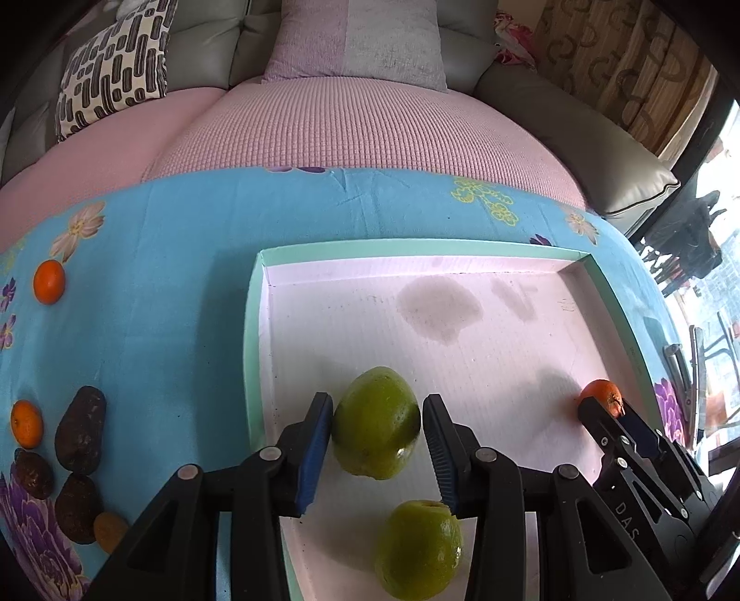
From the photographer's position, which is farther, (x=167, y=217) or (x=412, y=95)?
(x=412, y=95)

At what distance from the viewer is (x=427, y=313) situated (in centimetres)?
17.3

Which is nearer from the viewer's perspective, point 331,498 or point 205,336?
point 331,498

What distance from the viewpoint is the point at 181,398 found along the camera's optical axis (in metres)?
0.12

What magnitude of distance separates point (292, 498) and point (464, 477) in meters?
0.05

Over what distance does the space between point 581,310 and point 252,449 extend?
10.42 inches

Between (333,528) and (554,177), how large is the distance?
527 mm

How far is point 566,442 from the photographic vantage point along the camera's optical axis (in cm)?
14.5

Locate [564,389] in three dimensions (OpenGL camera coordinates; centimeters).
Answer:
(13.3, -4.5, -16.4)

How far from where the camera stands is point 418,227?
0.688 ft

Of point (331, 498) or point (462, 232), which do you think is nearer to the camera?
point (331, 498)

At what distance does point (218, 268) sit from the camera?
0.16 metres

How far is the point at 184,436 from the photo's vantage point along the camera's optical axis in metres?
0.11

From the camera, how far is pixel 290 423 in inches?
5.04

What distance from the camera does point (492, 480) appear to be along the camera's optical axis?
0.213ft

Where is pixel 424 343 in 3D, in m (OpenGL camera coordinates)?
(0.029, -0.010, -0.162)

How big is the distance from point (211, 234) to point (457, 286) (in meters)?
0.18

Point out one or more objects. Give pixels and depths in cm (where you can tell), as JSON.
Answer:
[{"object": "blue flowered cloth", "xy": [152, 286], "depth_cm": 14.6}, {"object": "patterned pillow", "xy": [114, 78]}, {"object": "green fruit", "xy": [377, 427], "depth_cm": 9.8}, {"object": "tray", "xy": [251, 332], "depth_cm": 12.2}]
